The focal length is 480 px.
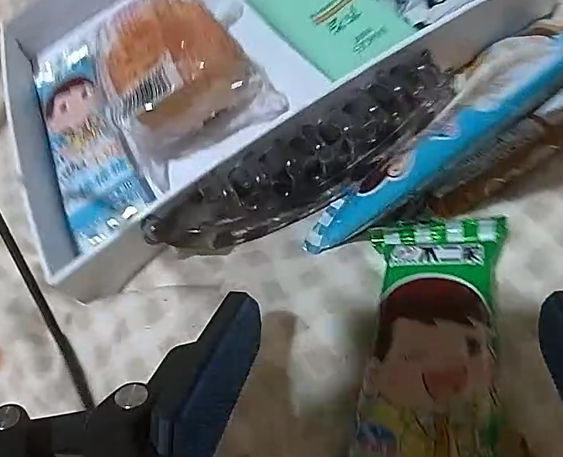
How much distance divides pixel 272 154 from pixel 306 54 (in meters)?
0.076

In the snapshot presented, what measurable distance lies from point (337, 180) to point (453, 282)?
2.41 inches

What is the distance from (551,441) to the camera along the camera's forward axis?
10.8 centimetres

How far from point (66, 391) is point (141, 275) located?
5.5 cm

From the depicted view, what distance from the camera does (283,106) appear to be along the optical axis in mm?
210

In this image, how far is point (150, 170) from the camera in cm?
21.2

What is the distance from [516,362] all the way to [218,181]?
110 mm

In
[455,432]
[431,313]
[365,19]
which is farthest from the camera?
[365,19]

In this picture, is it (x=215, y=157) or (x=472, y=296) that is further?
(x=215, y=157)

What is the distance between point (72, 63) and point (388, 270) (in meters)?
0.212

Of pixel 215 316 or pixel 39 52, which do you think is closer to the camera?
pixel 215 316

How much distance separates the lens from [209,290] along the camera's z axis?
15.1cm

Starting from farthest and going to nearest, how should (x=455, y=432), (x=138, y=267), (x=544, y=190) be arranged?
(x=138, y=267), (x=544, y=190), (x=455, y=432)

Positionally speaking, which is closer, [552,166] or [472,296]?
[472,296]

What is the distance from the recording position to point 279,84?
21.6 centimetres

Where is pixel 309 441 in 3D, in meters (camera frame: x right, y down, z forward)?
(0.005, 0.058, 0.120)

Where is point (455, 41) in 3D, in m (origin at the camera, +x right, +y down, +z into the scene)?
(0.070, -0.078, 0.176)

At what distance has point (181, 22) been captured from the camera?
0.195m

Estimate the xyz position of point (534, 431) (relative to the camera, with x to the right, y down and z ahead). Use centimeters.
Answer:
(6.6, 5.9, 11.0)

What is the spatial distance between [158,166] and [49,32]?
14.4 cm

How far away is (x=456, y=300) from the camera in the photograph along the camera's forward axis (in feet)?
0.399

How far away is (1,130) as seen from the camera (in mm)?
240

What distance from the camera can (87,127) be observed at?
0.217 meters
